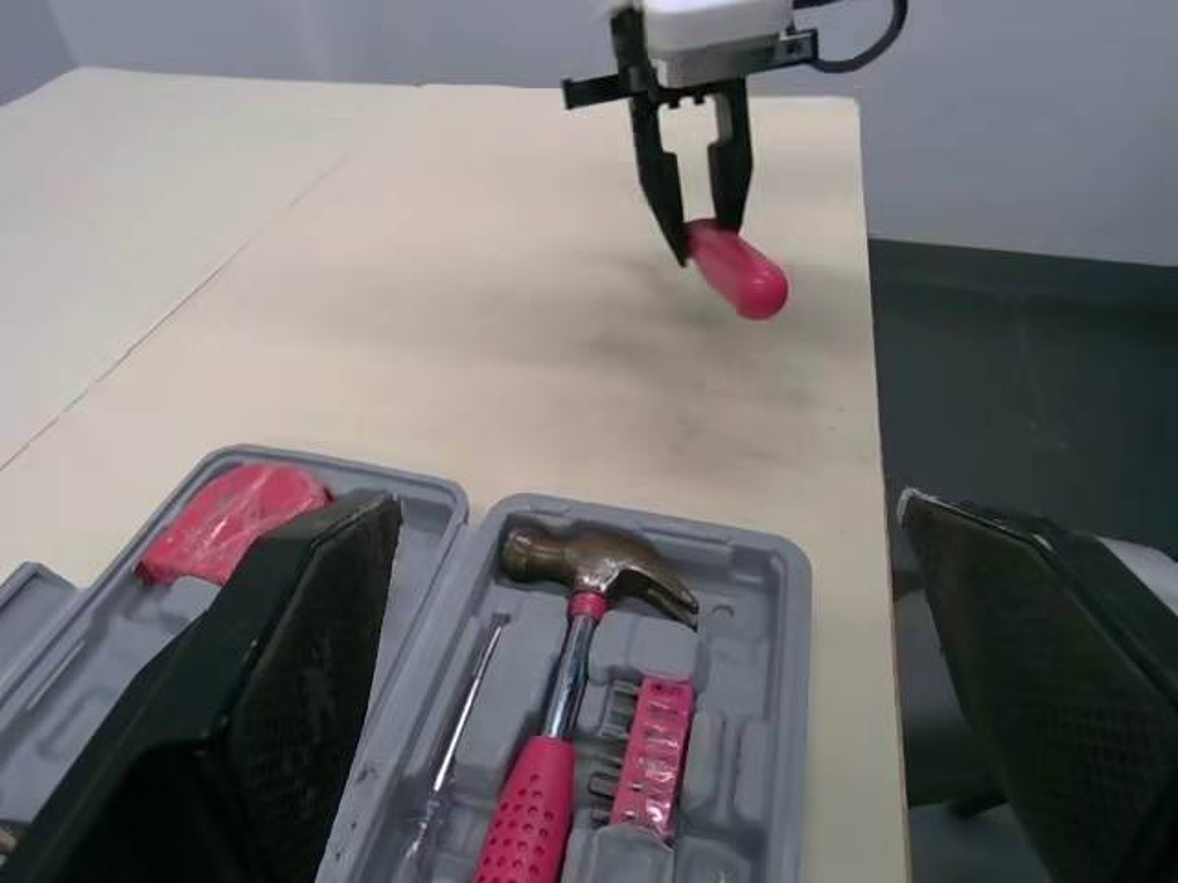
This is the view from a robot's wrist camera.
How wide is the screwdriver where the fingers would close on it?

About 0.9 inches

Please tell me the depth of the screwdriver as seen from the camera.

About 12.1 inches

